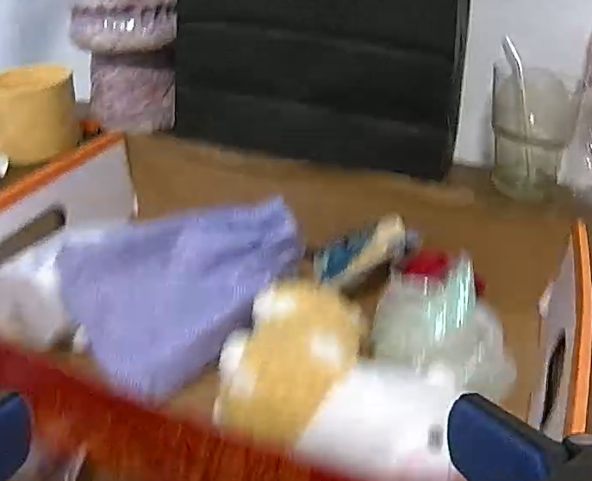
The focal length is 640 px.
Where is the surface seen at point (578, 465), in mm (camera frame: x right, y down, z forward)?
(41, 32, 81)

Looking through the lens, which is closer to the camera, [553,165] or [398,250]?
[398,250]

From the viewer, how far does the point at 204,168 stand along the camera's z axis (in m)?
0.45

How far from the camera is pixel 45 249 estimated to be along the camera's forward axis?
36.0 centimetres

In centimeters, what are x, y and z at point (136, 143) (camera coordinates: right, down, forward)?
(-11.8, -7.2, 46.2)

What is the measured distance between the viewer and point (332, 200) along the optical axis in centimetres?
42.2

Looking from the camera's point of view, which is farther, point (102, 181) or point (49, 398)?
point (102, 181)

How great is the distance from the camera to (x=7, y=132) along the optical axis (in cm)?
56.7

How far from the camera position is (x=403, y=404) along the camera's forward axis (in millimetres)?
259

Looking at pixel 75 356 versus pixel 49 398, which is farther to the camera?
pixel 75 356

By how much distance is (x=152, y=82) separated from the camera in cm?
63.2

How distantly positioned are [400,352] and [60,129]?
0.44 metres

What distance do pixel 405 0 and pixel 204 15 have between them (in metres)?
0.18

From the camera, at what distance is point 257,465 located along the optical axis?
0.718ft

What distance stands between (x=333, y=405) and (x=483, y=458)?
0.477 feet

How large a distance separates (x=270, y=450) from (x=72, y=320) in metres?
0.16

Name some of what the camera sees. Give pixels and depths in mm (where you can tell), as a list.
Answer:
- yellow plush (292, 358): 269 mm
- purple cloth pouch (171, 289): 353 mm
- yellow mug (25, 116): 563 mm
- orange-edged cardboard box (581, 280): 308 mm
- blue packet (361, 250): 393 mm
- red flower (426, 265)

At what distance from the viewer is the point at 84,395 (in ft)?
0.79
